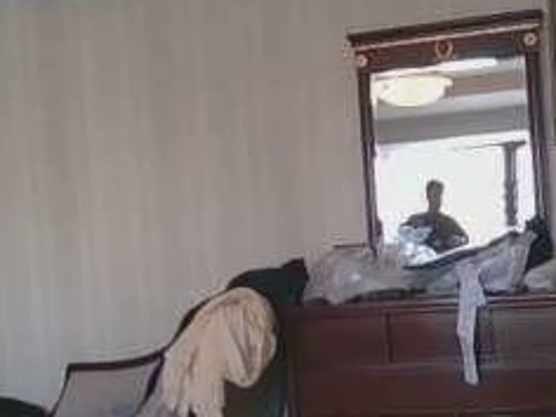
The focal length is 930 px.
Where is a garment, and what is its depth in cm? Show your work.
Position in the image: (227, 345)
Endpoints: (177, 411), (262, 298)
Size in the image = √((262 − 177)² + (411 − 298)²) = 141 px
True size ≈ 47.7 cm
Depth = focal length × true size / size in the image = 930 × 47.7 / 141 = 314.6 cm
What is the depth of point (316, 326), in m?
3.300
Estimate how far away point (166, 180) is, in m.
3.964
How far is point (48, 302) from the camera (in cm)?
417.2
